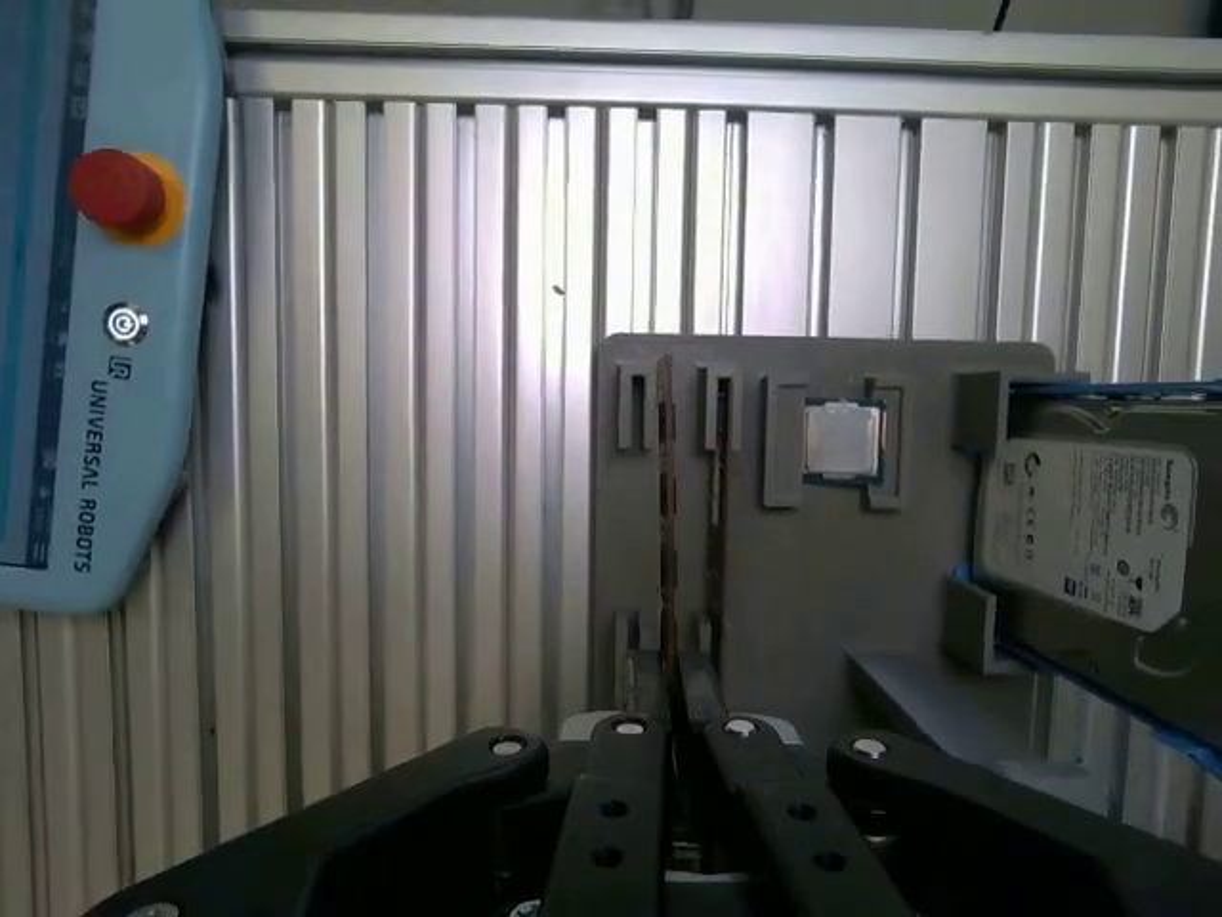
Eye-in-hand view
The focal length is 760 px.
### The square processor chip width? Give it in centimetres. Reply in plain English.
Side to side, the width of the square processor chip is about 3.2 cm.

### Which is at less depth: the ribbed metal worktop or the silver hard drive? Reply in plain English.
Between the silver hard drive and the ribbed metal worktop, the nearer to the camera turns out to be the silver hard drive.

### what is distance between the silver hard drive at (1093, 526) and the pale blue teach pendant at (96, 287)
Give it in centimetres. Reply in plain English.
distance from the silver hard drive to the pale blue teach pendant is roughly 38.8 cm

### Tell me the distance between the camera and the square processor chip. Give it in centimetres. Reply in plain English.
The square processor chip is at a depth of 33.0 cm.

